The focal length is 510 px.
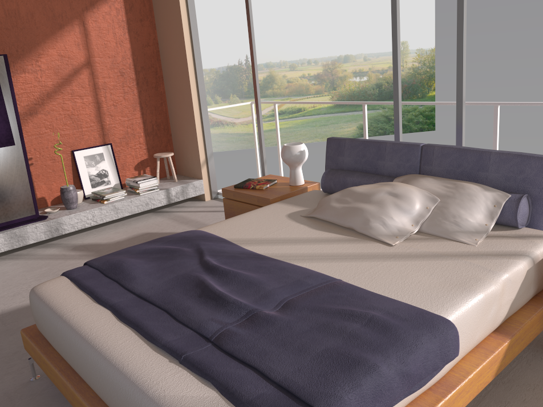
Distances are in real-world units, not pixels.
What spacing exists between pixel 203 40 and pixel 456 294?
69.5ft

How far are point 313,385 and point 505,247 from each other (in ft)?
4.82

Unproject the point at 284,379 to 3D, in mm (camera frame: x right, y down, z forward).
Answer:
(43, 572, 1649)

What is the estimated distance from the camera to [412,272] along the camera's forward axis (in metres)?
2.39

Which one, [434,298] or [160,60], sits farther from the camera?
[160,60]

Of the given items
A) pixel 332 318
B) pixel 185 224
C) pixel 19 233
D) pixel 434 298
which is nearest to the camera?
pixel 332 318

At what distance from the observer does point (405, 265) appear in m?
2.47

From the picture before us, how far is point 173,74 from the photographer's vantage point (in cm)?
594

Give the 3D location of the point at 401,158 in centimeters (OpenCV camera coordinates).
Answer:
(89, -31, 346)

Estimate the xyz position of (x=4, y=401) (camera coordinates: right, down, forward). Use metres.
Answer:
(-1.40, 1.04, 2.65)

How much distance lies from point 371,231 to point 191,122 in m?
3.58

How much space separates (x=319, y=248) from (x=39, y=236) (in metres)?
3.26

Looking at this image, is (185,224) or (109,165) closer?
(185,224)

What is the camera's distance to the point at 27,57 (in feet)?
16.7

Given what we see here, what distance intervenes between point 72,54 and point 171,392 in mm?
4668

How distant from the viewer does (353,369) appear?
1.66 m

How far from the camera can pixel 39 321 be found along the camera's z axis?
2527 mm

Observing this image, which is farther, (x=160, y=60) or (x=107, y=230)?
(x=160, y=60)

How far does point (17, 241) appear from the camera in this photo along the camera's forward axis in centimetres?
475

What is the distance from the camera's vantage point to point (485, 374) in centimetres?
212

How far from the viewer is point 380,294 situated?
2.20m

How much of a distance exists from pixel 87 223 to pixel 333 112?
61.3 feet

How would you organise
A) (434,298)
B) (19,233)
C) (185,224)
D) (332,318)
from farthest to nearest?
(185,224) > (19,233) > (434,298) > (332,318)
